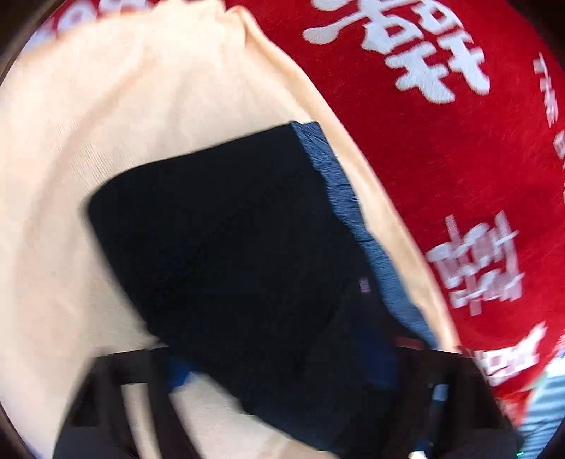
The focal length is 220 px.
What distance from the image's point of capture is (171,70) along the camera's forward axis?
11.9 cm

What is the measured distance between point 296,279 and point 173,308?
84 mm

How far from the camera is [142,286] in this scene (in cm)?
9.2

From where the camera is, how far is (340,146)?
0.709ft

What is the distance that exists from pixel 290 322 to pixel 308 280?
3.3 centimetres

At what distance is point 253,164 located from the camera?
14.6 cm

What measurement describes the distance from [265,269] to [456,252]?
0.272m

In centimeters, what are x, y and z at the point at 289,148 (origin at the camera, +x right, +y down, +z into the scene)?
(0.4, -7.5, 16.9)

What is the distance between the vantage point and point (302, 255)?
0.506ft

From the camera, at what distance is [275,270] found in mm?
141

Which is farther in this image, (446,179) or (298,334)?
(446,179)

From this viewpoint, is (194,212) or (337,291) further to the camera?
(337,291)

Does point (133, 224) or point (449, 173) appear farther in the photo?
point (449, 173)

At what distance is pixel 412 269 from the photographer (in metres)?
0.249

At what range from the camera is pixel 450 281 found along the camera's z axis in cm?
24.9

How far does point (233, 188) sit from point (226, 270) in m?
0.052

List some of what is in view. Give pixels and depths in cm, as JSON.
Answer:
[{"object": "pants", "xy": [229, 229], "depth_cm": 12.9}]

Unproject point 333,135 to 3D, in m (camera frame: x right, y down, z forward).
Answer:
(0.053, -0.114, 0.211)
